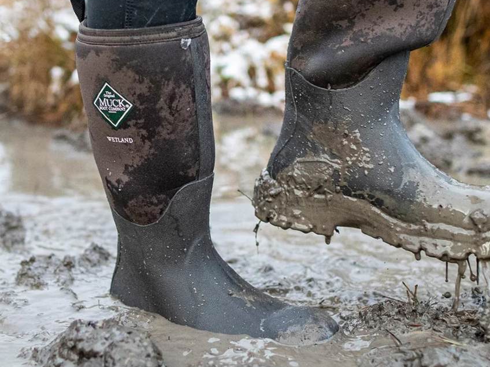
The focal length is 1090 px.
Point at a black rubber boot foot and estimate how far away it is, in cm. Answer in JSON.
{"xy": [201, 277], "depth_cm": 122.5}
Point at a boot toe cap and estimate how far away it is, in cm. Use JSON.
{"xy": [300, 325], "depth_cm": 118.9}
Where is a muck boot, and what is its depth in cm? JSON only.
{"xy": [363, 87], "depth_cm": 121.7}
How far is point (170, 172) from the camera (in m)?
1.19
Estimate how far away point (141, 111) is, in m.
1.17
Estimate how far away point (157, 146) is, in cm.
117.9
